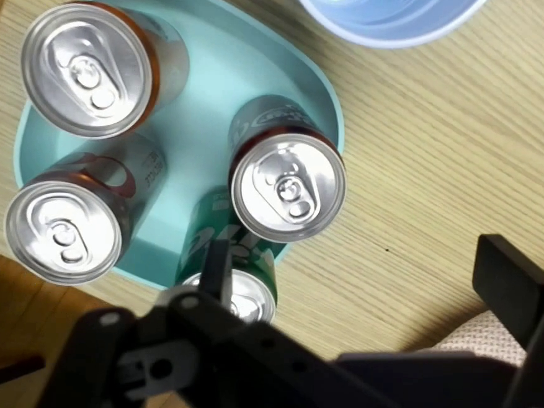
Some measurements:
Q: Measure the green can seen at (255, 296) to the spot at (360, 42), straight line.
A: 131 millimeters
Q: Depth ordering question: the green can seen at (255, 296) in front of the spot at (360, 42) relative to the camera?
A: nope
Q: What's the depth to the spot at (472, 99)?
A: 307 millimeters
